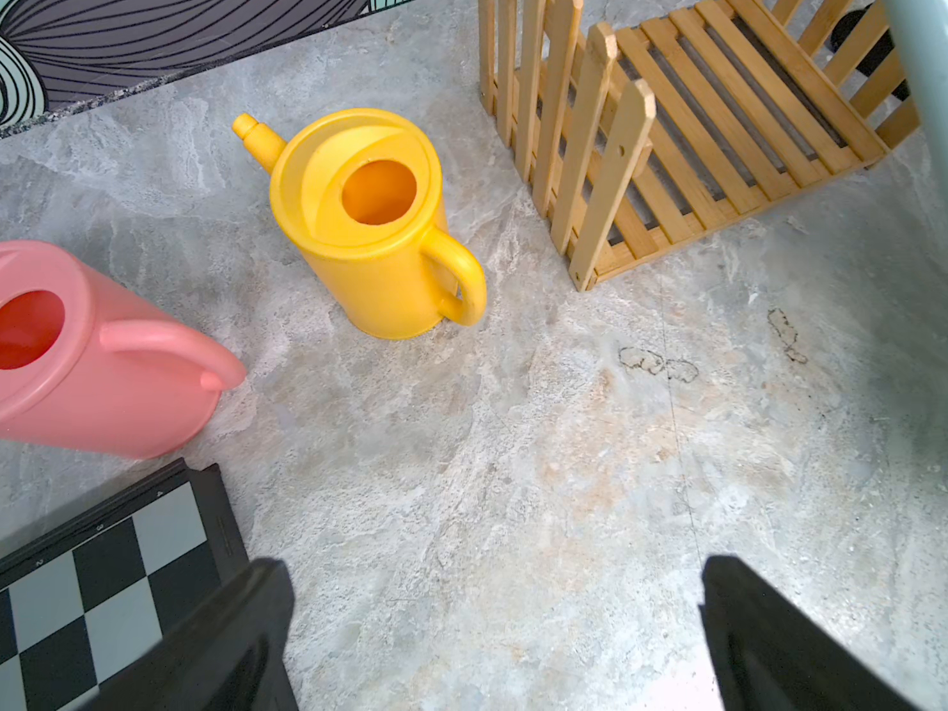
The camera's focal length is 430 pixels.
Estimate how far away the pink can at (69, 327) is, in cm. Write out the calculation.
True size ≈ 9.5 cm
Endpoints: (54, 446), (79, 260)
Size in the image = √((79 − 54)² + (446 − 260)²) = 188 px
Depth = focal length × true size ÷ size in the image = 430 × 9.5 ÷ 188 = 21.7 cm
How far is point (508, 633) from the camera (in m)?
0.267
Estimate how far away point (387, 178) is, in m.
0.251
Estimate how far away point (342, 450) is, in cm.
30.2
